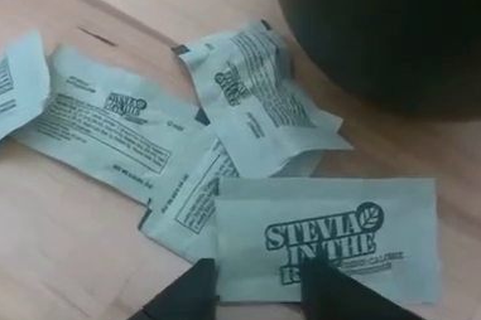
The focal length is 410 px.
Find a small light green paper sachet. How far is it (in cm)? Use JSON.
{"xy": [366, 219], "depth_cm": 11.6}
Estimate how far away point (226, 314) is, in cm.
11.0
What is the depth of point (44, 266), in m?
0.111
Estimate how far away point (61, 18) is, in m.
0.136
